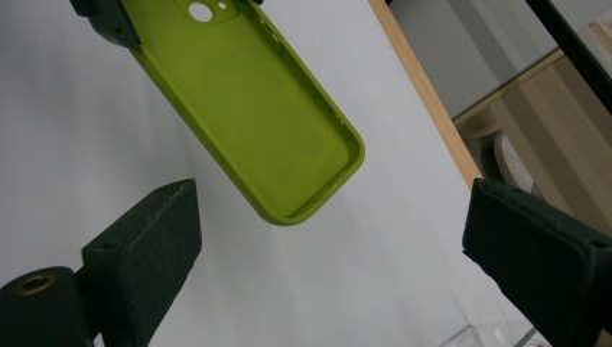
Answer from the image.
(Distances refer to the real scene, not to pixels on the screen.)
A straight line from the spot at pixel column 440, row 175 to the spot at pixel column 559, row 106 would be 1096 millimeters long.
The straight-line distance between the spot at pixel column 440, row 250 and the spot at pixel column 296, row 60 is 265 millimeters.
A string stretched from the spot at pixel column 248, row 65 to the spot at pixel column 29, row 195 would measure 150 millimeters.
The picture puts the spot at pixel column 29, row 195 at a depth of 182 millimeters.
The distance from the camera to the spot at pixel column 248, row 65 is 177 millimeters.
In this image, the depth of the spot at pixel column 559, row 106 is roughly 1148 millimeters.
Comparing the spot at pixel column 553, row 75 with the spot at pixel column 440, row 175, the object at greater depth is the spot at pixel column 553, row 75.
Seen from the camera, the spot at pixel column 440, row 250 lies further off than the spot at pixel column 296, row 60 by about 157 millimeters.
